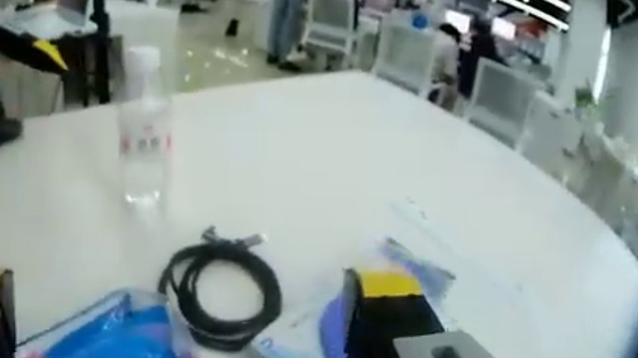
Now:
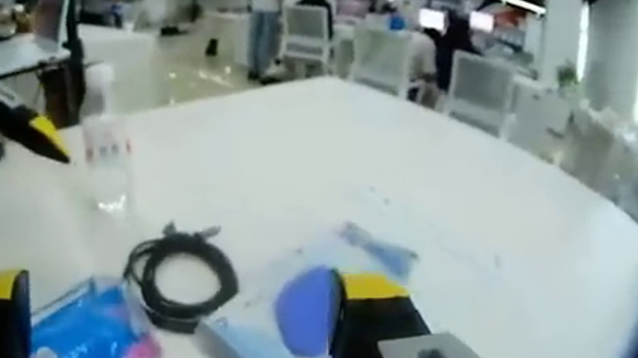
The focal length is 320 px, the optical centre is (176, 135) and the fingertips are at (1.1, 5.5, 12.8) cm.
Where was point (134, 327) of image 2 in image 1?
[175, 345]
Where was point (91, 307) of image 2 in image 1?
[125, 321]
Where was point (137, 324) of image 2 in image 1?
[179, 342]
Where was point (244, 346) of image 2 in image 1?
out of view
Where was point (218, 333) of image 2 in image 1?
[264, 355]
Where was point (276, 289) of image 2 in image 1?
[320, 309]
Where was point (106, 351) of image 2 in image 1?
out of view
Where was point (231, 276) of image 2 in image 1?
[275, 291]
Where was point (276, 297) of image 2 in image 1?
[320, 317]
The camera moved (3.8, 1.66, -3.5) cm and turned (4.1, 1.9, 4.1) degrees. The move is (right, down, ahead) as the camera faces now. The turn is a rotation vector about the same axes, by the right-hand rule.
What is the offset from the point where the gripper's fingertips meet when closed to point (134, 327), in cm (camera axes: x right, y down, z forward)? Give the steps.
Match in image 1: (175, 345)
Lens distortion: too large to triangulate
Estimated depth ≈ 21.4 cm
Right of the camera ≈ -3.3 cm
Down from the camera ≈ 14.8 cm
Offset = (right, down, depth) - fingertips = (-3.3, 14.8, 21.4) - (1.1, 5.5, 12.8) = (-4.4, 9.3, 8.6) cm
Would the fingertips close on that exact spot? no
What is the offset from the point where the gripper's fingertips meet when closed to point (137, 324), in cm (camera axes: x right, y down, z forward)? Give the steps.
Match in image 1: (179, 342)
Lens distortion: too large to triangulate
Estimated depth ≈ 21.5 cm
Right of the camera ≈ -3.0 cm
Down from the camera ≈ 14.6 cm
Offset = (right, down, depth) - fingertips = (-3.0, 14.6, 21.5) - (1.1, 5.5, 12.8) = (-4.1, 9.1, 8.7) cm
Would the fingertips close on that exact spot? no
